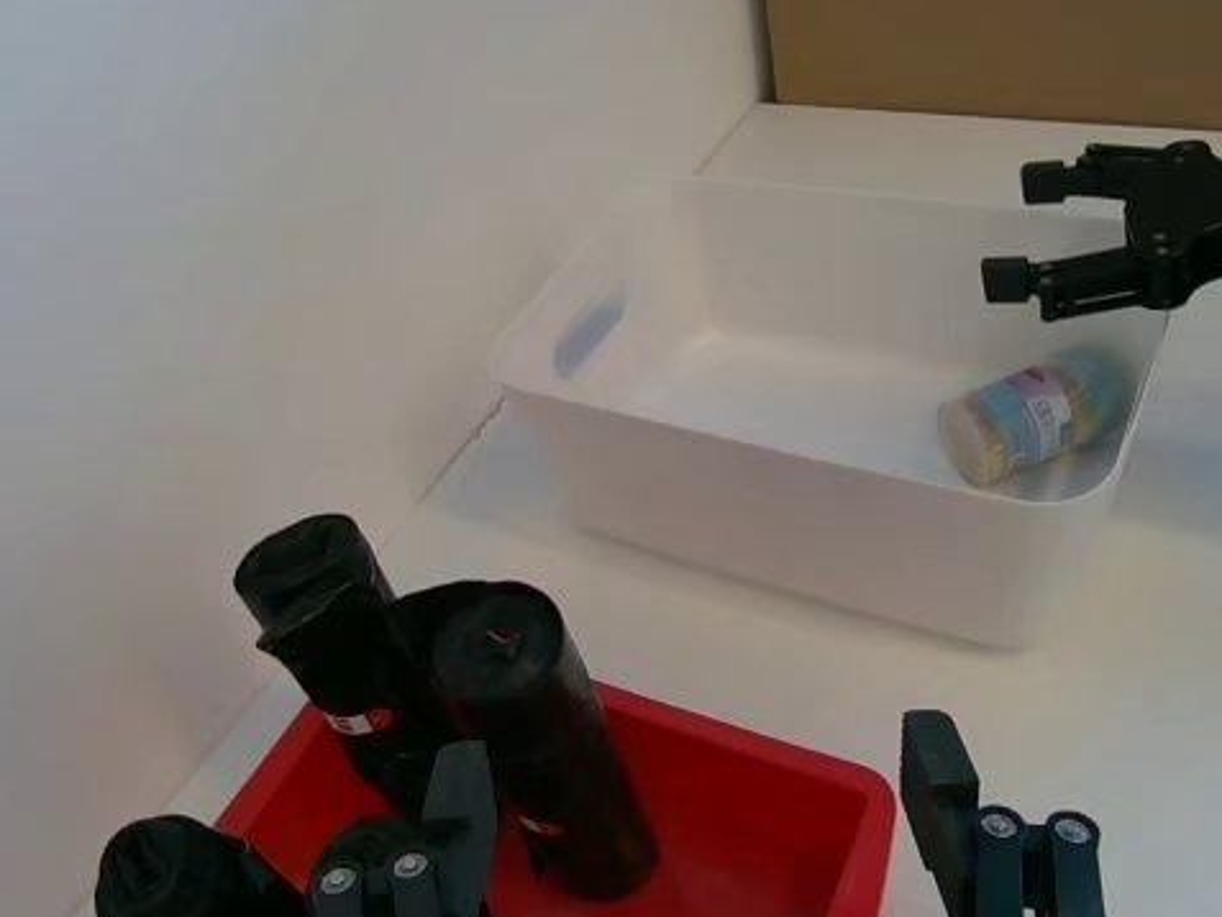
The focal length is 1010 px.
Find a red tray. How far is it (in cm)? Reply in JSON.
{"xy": [772, 828], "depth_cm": 39.3}
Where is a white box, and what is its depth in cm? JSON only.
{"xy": [733, 367], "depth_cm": 64.2}
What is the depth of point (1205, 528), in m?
0.49
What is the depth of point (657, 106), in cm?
75.8
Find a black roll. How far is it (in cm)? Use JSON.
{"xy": [511, 674], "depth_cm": 30.7}
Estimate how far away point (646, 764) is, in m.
0.41
